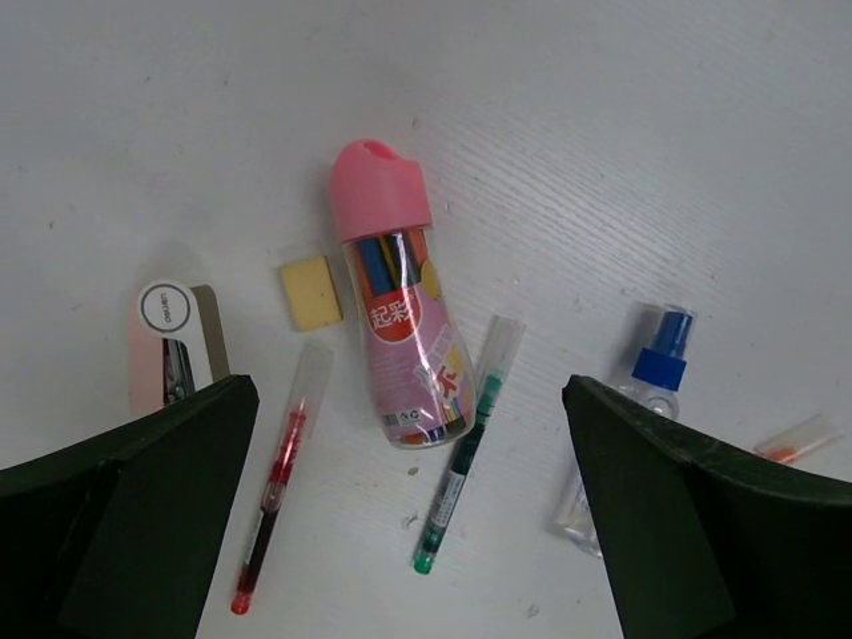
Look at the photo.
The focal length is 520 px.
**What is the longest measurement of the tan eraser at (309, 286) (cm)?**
Approx. 3.1 cm.

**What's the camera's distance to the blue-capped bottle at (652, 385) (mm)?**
Approx. 253 mm.

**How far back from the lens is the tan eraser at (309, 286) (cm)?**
Approx. 24.0 cm.

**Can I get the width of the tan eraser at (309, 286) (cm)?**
Approx. 2.2 cm.

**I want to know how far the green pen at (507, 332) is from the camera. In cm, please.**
Approx. 26.4 cm.

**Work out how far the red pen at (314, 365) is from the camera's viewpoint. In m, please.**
Approx. 0.256 m.

